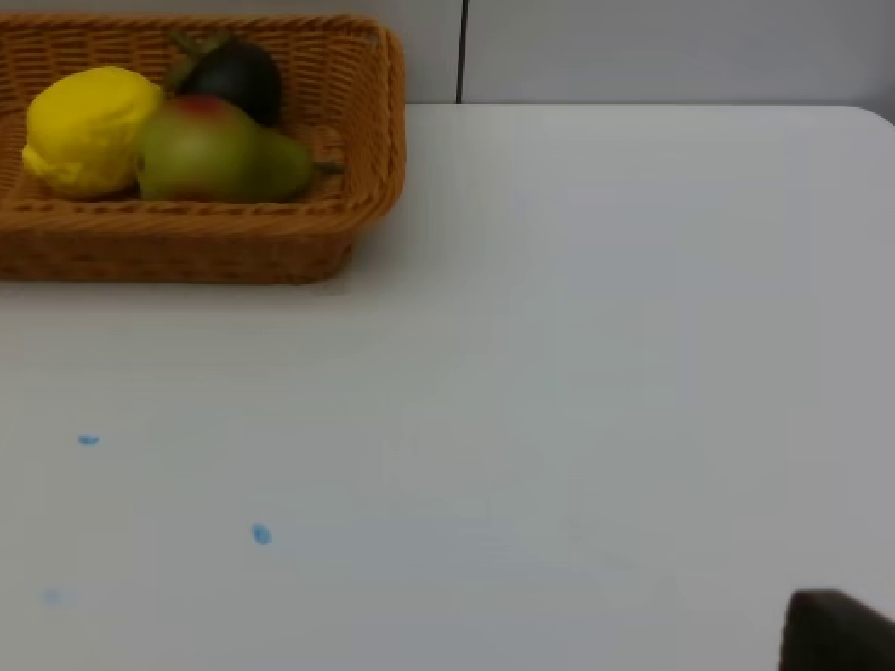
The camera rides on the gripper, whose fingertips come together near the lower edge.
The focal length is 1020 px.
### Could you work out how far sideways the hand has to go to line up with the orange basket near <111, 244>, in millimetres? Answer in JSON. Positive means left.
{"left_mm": 122}

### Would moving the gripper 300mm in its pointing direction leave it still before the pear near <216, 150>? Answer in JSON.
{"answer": true}

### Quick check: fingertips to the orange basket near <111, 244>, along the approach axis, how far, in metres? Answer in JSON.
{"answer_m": 0.406}

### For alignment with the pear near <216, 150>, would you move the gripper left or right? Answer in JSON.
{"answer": "left"}

